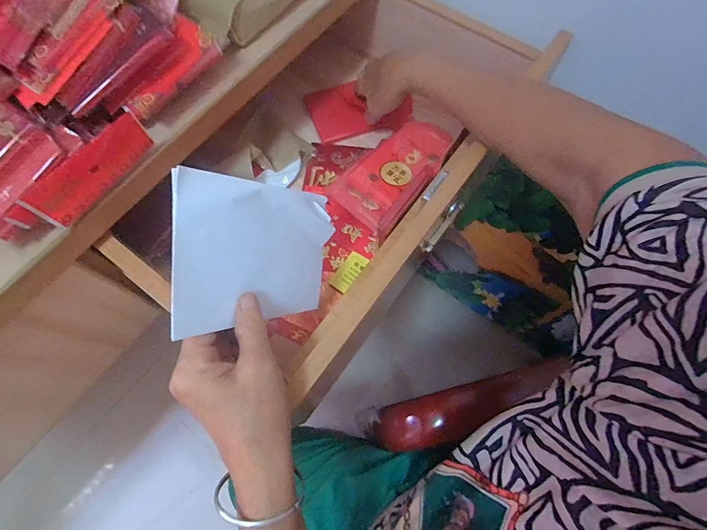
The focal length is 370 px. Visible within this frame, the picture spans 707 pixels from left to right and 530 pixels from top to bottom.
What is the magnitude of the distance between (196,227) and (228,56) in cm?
22.1

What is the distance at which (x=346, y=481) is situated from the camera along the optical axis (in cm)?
46.5

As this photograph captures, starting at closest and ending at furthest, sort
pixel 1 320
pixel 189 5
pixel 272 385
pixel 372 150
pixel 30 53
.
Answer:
1. pixel 272 385
2. pixel 30 53
3. pixel 1 320
4. pixel 189 5
5. pixel 372 150

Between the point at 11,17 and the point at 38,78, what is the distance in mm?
38

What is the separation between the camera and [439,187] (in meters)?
0.345

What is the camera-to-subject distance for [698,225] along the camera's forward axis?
20.7cm

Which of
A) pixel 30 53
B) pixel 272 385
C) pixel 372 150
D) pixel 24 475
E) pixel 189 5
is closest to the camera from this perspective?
pixel 272 385

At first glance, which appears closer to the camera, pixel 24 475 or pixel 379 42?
pixel 379 42

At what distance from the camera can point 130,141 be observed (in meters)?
0.299

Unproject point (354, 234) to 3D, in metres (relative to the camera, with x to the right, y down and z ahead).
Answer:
(0.001, -0.038, 0.456)

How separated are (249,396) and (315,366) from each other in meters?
0.068

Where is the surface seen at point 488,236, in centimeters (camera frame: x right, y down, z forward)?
(28.7, -6.0, 78.7)

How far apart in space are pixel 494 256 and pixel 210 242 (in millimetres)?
713

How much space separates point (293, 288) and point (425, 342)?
97.7 cm

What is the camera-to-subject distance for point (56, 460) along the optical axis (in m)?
1.066

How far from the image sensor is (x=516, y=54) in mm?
421

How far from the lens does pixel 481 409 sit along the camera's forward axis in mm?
467

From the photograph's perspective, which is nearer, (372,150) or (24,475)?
(372,150)

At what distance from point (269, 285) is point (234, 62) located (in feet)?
0.745

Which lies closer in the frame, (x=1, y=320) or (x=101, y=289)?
(x=1, y=320)

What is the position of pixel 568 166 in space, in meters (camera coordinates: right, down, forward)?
(0.172, -0.079, 0.295)

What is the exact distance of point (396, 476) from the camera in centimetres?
44.7

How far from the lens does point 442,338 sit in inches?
47.41
